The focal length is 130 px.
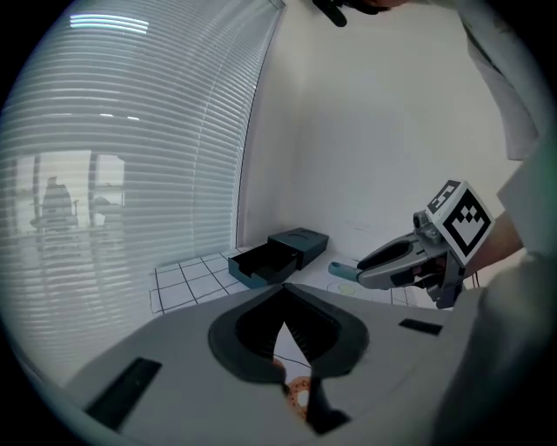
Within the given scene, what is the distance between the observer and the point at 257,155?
46.5 cm

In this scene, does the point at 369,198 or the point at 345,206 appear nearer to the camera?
the point at 369,198

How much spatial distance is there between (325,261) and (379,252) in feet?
0.96

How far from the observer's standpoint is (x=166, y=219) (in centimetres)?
30.4

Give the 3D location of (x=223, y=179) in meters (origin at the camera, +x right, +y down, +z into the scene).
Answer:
(-0.191, -0.143, 0.416)

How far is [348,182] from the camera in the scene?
0.49m

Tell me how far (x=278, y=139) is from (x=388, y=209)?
1.734 ft

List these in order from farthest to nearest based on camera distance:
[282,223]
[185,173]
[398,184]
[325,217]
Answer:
[282,223] → [325,217] → [398,184] → [185,173]

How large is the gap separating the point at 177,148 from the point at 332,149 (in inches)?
22.64

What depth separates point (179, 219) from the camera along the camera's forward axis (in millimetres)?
334

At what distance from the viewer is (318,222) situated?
57.6 centimetres

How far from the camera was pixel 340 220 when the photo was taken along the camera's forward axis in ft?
1.70

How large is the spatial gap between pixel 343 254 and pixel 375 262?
35.9cm

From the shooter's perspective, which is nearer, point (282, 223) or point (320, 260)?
point (320, 260)

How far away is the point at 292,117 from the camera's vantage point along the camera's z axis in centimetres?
55.1

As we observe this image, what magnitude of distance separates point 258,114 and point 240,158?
0.19 meters

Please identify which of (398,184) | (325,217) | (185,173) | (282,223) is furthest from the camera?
(282,223)

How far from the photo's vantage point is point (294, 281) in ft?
1.09

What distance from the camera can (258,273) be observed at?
0.37 m

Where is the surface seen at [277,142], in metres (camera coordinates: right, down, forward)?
(-0.010, -0.346, 0.520)

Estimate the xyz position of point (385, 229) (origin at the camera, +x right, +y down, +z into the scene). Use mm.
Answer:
(396, 29, 415)

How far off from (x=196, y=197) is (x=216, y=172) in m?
0.10

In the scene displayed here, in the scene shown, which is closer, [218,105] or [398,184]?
[218,105]
